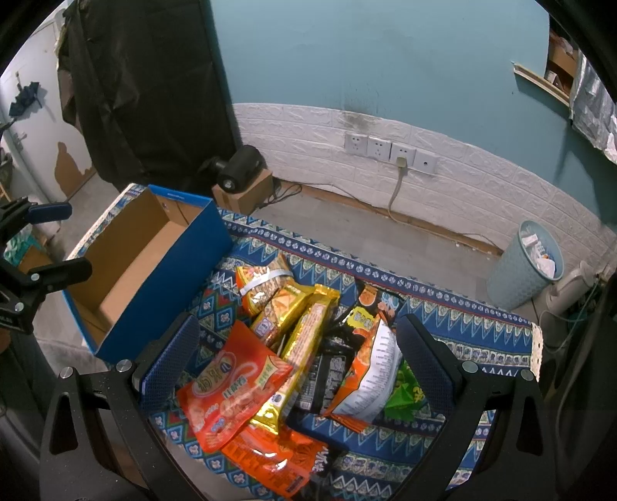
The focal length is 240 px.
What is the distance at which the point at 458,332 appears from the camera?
0.977 feet

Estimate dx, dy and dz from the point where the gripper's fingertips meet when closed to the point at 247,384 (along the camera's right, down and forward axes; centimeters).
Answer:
(-5.7, 11.0, 9.6)

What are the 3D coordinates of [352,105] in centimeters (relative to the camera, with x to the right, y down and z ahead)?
(17.6, -47.1, 66.1)

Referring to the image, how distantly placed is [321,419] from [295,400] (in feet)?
0.178

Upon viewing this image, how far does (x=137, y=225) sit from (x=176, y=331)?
1.577 feet

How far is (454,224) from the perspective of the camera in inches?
31.18

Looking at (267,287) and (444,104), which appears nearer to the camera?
(267,287)

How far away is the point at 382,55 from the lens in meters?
0.478

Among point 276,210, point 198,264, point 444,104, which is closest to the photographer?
point 198,264

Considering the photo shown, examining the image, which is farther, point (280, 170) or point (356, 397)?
point (280, 170)

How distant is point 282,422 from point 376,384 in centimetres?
11.8

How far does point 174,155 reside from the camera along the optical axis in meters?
0.742

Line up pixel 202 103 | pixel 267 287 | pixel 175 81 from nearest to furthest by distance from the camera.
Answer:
pixel 267 287, pixel 175 81, pixel 202 103

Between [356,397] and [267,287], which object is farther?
[267,287]

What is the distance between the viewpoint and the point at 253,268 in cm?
34.1

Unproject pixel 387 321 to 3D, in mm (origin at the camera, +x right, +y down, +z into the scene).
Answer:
(125, 102, 310)

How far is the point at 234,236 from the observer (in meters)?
0.454

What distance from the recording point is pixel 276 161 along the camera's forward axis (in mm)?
1019

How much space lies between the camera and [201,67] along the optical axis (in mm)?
633

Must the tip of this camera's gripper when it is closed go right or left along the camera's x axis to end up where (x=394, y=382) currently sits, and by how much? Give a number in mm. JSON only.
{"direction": "right", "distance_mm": 116}

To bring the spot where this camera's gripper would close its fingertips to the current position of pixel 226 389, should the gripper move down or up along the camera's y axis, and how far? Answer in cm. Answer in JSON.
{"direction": "down", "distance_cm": 12.2}

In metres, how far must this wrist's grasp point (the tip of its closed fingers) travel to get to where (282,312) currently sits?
0.176

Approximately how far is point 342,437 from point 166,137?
93.3cm

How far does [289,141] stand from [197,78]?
1.499 feet

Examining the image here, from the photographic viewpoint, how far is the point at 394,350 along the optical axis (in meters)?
0.260

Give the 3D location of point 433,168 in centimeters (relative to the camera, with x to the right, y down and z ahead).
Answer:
(45.6, -27.5, 68.2)

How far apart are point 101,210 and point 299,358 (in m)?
1.816
